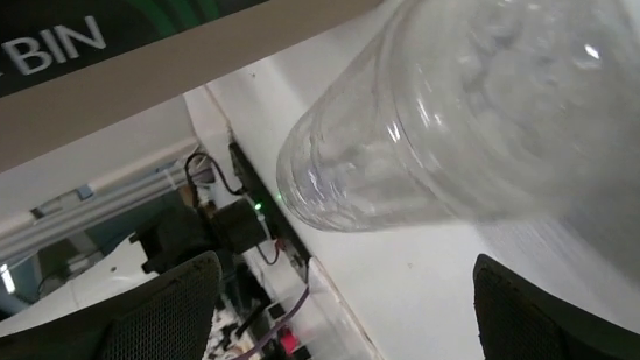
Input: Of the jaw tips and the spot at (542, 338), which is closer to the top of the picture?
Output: the jaw tips
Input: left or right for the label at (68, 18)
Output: left
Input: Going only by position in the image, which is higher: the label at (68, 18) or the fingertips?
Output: the label at (68, 18)
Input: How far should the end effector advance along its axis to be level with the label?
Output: 1.9 centimetres
